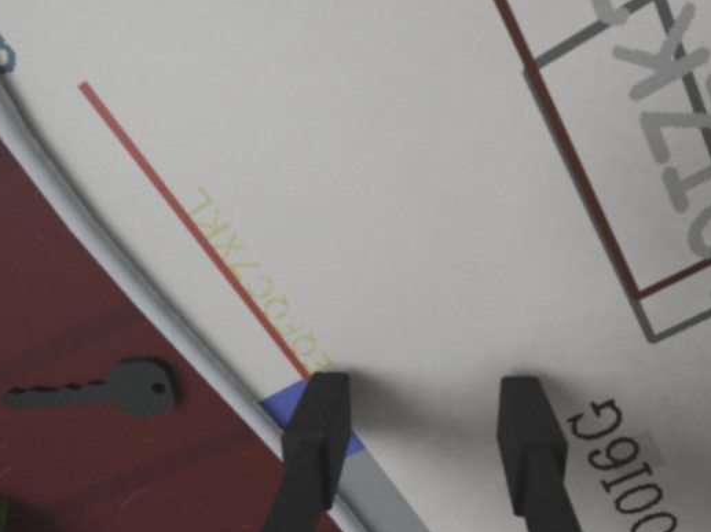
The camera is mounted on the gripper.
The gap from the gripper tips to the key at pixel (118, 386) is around 9 cm.
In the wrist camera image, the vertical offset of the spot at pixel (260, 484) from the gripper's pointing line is 4 cm down.
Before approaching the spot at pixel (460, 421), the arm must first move 1 cm right and 1 cm down.
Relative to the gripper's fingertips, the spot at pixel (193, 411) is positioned 7 cm left, 1 cm down and 1 cm forward.
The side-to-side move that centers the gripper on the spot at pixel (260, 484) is 5 cm left.
